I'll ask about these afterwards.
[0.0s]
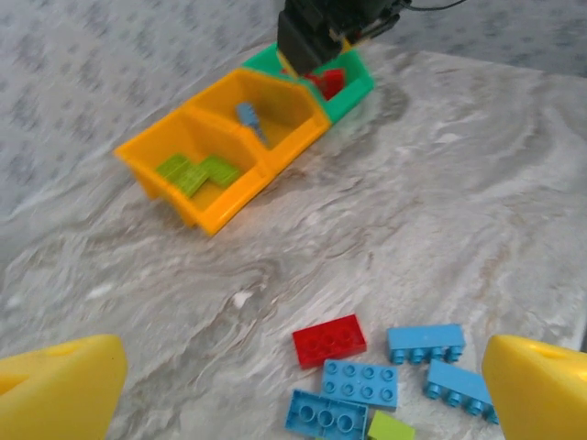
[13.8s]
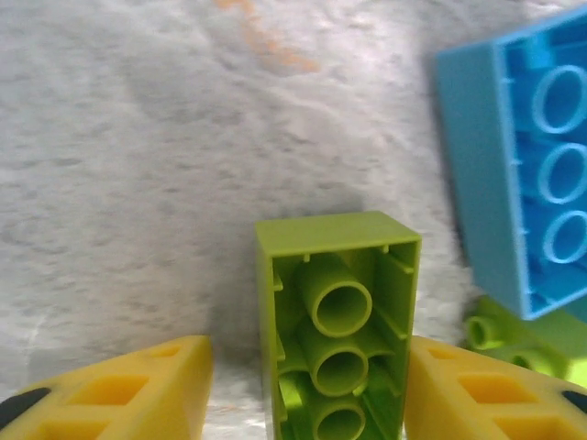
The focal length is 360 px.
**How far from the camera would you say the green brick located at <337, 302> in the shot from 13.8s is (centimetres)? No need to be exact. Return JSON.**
{"result_cm": 8}

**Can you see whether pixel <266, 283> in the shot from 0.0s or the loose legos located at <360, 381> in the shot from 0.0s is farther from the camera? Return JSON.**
{"result": "pixel <266, 283> in the shot from 0.0s"}

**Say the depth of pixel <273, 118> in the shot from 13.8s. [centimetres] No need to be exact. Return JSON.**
{"result_cm": 8}

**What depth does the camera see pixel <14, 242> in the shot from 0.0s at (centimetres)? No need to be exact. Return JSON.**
{"result_cm": 50}

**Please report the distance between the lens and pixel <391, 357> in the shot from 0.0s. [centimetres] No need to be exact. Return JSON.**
{"result_cm": 32}

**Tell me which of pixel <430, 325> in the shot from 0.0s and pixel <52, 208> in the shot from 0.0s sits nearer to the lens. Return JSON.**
{"result": "pixel <430, 325> in the shot from 0.0s"}

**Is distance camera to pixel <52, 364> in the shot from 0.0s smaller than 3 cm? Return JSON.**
{"result": false}

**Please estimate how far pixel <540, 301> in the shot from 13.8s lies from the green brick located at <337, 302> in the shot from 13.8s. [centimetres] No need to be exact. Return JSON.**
{"result_cm": 5}

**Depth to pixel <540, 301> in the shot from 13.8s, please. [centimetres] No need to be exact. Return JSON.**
{"result_cm": 8}

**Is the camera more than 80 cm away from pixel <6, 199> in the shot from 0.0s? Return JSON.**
{"result": false}

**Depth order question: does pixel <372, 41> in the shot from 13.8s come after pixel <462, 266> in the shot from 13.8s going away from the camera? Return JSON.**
{"result": false}

